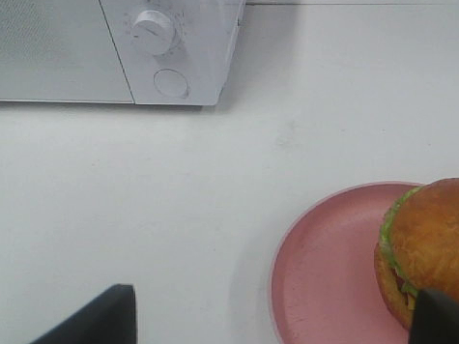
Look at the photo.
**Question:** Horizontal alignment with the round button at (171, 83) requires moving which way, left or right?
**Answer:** left

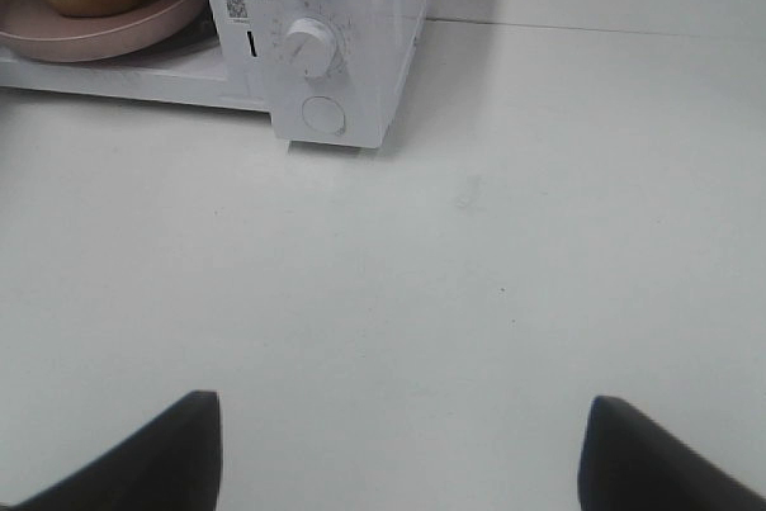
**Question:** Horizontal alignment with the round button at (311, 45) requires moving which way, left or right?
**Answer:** left

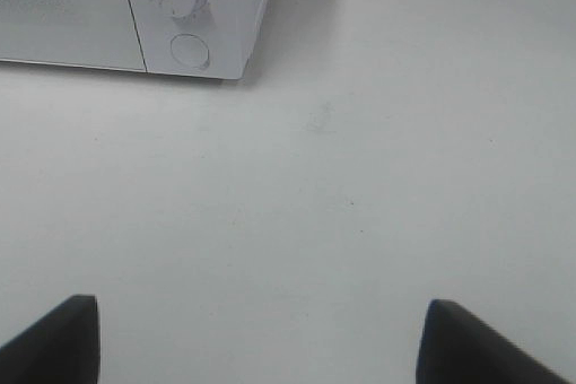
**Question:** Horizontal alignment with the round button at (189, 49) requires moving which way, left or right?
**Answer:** left

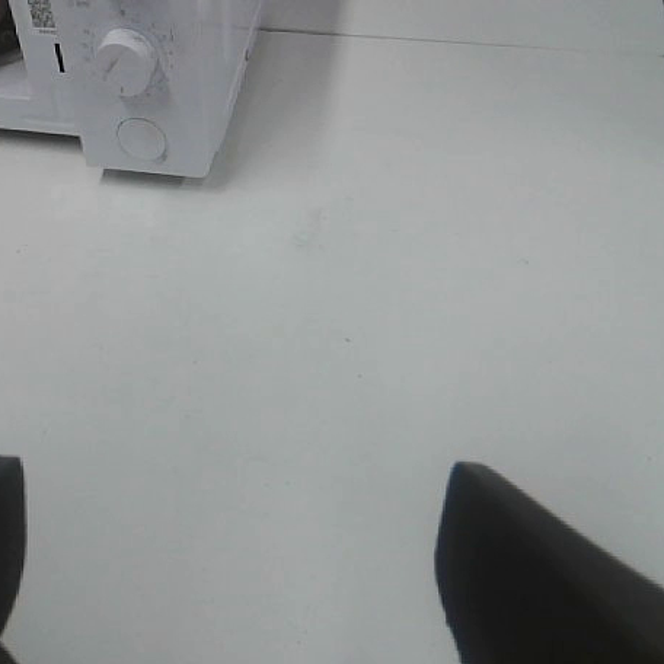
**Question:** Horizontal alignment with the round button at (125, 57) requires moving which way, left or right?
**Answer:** left

